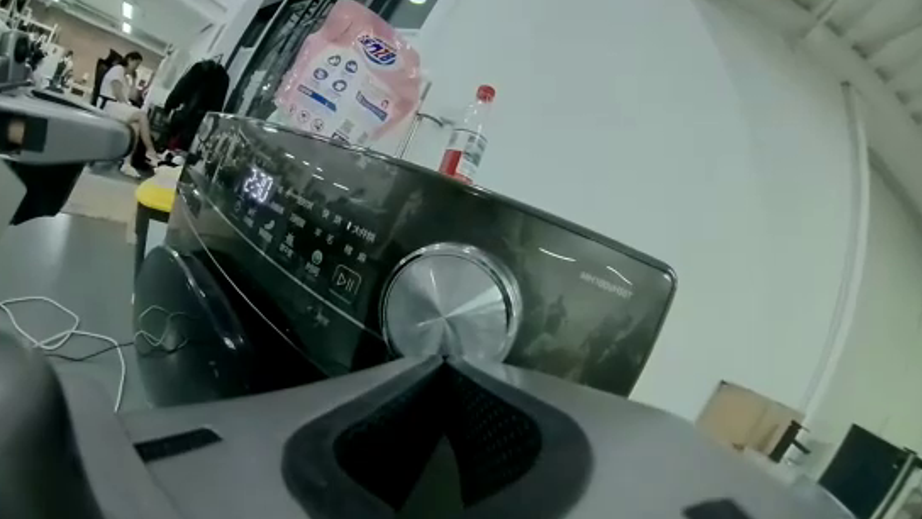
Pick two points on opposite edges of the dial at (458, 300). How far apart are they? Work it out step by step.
Physical span ≈ 6.3 cm
Edges: (384, 296), (519, 305)
Span in the image = sqrt((519 - 384)^2 + (305 - 296)^2) = 135 px
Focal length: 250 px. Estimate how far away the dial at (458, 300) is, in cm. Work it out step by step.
Distance = focal length * physical span / span in the image = 250 * 6.3 / 135 = 11.7 cm
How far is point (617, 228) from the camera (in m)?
0.77
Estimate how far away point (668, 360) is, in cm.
61.1
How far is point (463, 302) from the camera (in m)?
0.11
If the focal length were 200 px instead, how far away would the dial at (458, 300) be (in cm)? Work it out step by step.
Distance = focal length * physical span / span in the image = 200 * 6.3 / 135 = 9.3 cm
